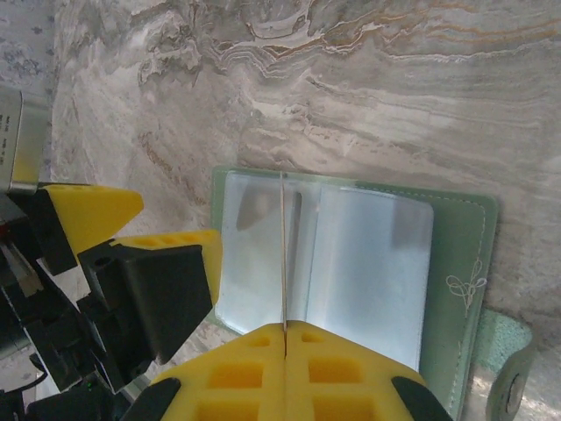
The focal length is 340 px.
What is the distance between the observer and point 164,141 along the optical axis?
0.285 meters

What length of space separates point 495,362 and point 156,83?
0.994ft

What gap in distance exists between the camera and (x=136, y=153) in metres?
0.321

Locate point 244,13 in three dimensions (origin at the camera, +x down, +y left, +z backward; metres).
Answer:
(-0.125, 0.024, -0.216)

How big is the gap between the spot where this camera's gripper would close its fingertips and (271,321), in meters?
0.108

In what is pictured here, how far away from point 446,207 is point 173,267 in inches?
4.58

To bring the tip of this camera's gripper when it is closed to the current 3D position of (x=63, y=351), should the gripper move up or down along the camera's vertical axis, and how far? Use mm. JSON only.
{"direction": "down", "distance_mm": 25}

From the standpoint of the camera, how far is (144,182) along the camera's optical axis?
1.018 ft

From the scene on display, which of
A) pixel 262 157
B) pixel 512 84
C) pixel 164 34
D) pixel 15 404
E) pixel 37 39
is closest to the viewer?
pixel 512 84

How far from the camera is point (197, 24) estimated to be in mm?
252

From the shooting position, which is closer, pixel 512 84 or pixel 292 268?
pixel 512 84

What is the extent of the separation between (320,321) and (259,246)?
0.057 metres

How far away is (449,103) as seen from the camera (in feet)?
0.436

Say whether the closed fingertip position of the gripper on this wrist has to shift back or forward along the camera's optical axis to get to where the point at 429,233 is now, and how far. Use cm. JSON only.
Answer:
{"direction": "forward", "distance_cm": 4.3}

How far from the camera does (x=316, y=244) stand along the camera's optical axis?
17.4 cm

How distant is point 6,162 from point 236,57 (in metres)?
0.141

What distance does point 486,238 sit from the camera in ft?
0.409

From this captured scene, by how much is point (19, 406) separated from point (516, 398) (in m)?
0.408

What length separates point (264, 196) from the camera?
0.657 ft

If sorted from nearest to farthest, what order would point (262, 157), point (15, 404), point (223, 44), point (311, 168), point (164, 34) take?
point (311, 168), point (262, 157), point (223, 44), point (164, 34), point (15, 404)

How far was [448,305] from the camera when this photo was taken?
0.438ft

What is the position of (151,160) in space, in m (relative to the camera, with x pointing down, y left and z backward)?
(-0.045, 0.115, -0.301)

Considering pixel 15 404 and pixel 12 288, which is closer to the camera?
pixel 12 288

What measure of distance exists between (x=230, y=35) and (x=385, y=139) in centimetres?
13.9

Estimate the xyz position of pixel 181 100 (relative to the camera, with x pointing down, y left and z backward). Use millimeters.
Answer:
(-87, 79, -267)

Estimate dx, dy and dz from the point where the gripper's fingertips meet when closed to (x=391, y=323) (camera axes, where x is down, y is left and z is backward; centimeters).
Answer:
(1.2, -4.5, -5.1)

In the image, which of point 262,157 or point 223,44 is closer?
point 262,157
